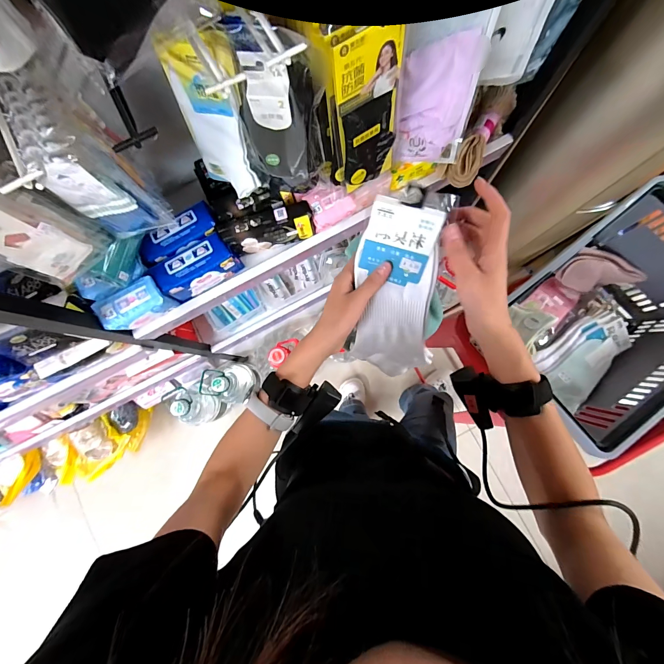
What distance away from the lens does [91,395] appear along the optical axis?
0.969m

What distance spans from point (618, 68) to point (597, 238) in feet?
1.083

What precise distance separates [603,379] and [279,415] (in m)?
0.653

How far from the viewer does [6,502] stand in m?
1.116

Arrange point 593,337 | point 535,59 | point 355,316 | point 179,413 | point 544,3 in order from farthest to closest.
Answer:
point 179,413
point 593,337
point 535,59
point 544,3
point 355,316

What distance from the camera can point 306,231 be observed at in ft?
2.045

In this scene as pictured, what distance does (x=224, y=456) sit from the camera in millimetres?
367

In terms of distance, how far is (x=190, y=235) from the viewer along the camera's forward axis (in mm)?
605

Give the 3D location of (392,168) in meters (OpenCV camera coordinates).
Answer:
(0.112, -0.303, 0.592)

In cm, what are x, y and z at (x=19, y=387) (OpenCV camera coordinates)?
(-65.8, 11.6, 67.4)

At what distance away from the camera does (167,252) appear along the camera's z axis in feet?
1.982

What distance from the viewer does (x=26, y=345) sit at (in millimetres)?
588

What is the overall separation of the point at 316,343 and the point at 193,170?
552mm

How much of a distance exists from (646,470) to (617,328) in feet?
4.121

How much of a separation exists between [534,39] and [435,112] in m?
0.175

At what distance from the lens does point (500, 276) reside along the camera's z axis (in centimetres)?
30.5

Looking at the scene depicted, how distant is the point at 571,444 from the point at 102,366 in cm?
86.6

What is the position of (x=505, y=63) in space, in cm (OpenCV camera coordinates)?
(27.7, -42.9, 51.2)

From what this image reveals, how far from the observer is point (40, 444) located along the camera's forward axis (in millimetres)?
1118

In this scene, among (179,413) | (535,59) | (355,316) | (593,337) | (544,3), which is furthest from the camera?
(179,413)

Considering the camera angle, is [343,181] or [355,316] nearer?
[355,316]

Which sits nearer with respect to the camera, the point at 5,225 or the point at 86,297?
the point at 5,225

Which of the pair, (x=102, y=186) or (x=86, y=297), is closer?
(x=102, y=186)
